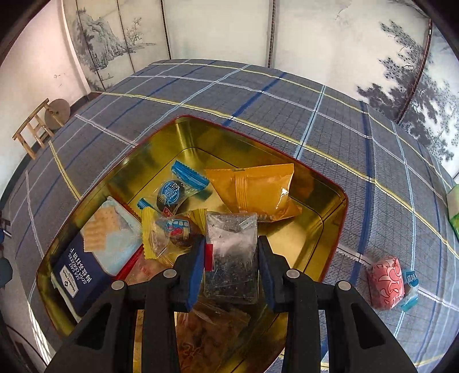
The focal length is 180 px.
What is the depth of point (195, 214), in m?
0.130
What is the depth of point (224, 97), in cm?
27.2
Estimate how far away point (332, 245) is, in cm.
9.7
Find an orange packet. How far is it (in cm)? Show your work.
Location: (255, 191)
Edges: (251, 167), (255, 213)
Apparent span = sqrt((255 - 251)^2 + (213 - 167)^2) = 46 px
Physical span: about 3.4 cm
Depth = focal length * physical span / apparent span = 180 * 3.4 / 46 = 13.3 cm
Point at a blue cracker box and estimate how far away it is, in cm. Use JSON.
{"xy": [86, 258], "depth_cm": 10.4}
